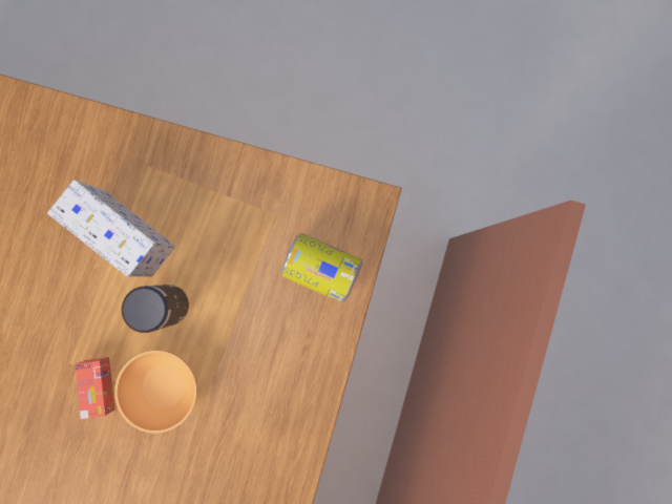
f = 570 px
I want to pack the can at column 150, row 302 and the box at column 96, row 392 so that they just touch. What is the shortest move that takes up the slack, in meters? about 0.093 metres
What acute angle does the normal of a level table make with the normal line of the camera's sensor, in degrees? about 2 degrees
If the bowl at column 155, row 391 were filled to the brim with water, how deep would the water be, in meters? about 0.041 metres
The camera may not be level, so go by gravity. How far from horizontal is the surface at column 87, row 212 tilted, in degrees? about 0 degrees
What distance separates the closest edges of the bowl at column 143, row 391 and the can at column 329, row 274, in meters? about 0.198 metres
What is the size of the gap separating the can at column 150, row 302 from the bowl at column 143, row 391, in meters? about 0.035 metres
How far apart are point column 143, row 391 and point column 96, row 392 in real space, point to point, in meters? about 0.070 metres
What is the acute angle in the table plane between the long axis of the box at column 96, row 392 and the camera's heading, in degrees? about 8 degrees
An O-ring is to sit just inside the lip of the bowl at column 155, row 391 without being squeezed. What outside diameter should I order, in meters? about 0.117 metres
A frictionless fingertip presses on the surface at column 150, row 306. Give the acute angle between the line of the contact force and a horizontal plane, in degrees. about 90 degrees
